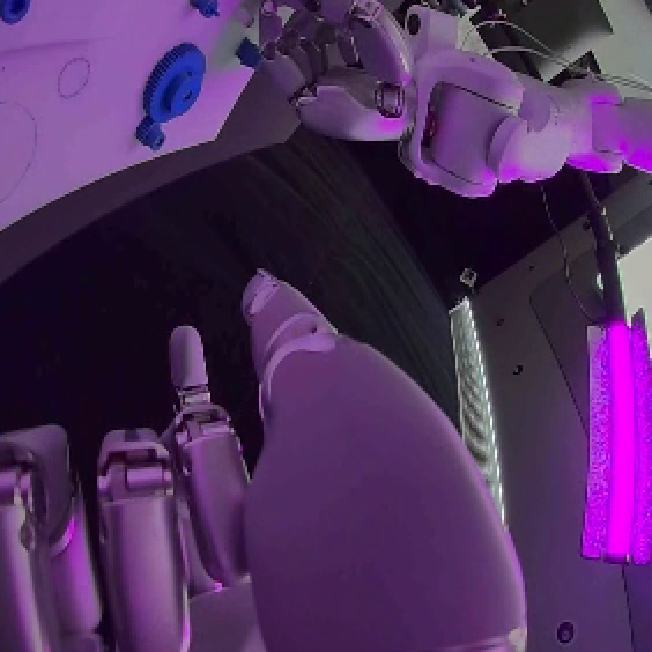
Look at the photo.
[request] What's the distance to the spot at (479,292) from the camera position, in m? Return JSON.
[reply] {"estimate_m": 2.756}
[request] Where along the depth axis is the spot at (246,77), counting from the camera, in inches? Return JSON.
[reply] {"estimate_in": 13.2}
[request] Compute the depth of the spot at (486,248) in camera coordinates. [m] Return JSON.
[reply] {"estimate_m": 2.625}
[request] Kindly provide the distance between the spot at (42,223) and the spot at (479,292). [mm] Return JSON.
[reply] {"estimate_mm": 3053}
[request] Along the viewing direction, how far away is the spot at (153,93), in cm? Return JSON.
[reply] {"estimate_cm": 20.3}
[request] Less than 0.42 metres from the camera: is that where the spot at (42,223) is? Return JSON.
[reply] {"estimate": true}
